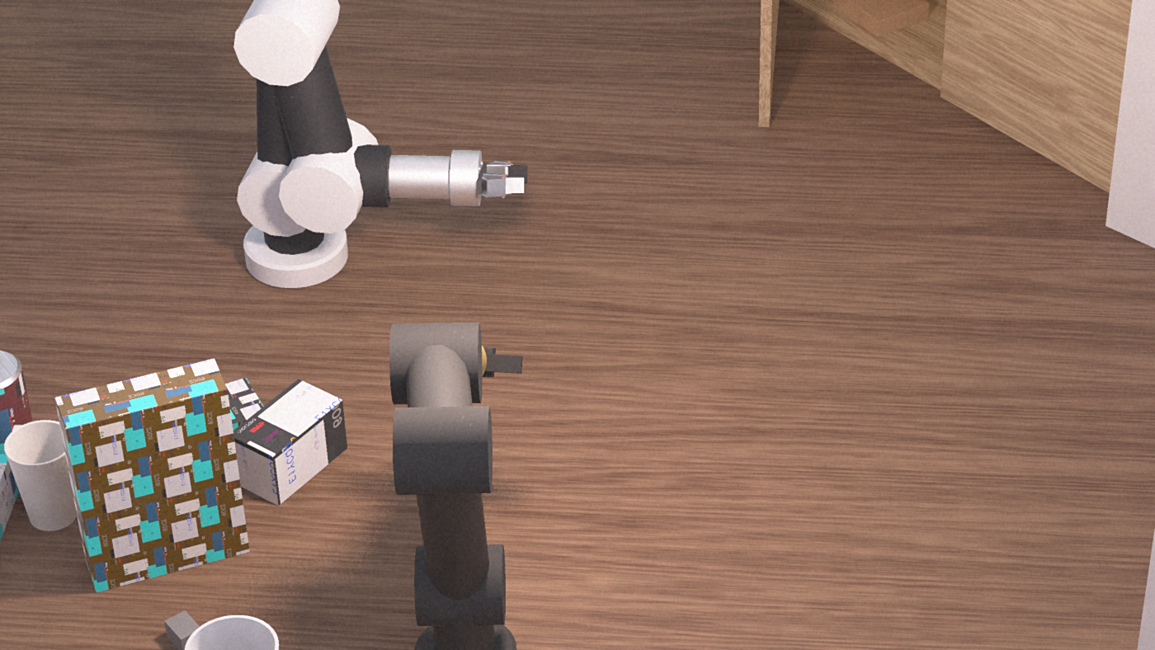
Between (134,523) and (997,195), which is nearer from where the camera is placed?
(134,523)

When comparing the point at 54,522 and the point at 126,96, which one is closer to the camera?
the point at 54,522

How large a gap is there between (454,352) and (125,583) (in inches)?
20.21

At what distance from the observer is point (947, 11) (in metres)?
3.52

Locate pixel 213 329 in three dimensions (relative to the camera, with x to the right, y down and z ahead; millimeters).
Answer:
(-442, 5, 3253)

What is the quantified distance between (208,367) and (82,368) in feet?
1.40

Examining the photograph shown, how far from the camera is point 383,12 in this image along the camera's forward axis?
381.8cm

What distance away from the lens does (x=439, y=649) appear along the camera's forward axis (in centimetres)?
274.3

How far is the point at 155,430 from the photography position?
2.79m

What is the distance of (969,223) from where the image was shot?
3.38 metres

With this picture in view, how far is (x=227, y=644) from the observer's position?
94.98 inches

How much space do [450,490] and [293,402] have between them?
589 millimetres

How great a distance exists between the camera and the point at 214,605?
287.5 centimetres

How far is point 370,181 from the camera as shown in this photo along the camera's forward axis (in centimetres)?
318.0

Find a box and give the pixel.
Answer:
(153, 473)

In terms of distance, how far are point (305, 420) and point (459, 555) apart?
45.8cm

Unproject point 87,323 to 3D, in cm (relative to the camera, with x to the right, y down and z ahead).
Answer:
(-59.6, -0.2, 326.8)

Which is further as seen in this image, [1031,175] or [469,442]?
[1031,175]
